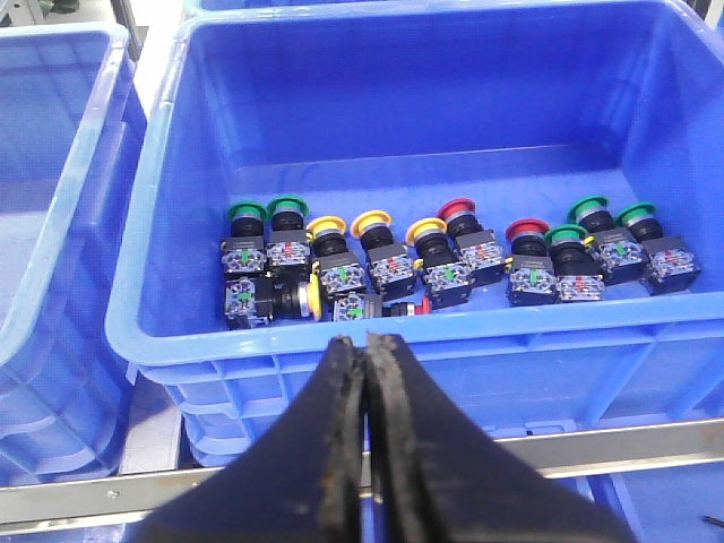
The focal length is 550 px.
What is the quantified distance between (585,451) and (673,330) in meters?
0.133

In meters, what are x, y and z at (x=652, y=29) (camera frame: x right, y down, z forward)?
(0.254, -0.190, 0.491)

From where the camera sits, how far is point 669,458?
0.386 metres

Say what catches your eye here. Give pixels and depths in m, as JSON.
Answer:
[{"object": "crate", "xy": [171, 204], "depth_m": 0.355}]

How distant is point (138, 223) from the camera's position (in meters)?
0.315

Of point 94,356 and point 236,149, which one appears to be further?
point 236,149

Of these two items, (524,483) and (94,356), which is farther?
(94,356)

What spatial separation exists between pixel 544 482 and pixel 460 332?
21.1cm

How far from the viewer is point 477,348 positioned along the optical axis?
29.1 centimetres

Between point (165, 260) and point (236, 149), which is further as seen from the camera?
point (236, 149)

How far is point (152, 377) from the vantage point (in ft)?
0.927

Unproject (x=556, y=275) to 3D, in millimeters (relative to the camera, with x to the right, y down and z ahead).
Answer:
(160, 24, 460)

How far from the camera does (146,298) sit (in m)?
0.294

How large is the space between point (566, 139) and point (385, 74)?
217 millimetres

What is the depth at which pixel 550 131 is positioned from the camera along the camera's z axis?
1.912ft

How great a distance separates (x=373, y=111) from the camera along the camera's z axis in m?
0.539

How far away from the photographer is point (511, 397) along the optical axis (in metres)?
0.354

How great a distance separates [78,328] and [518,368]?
10.35 inches
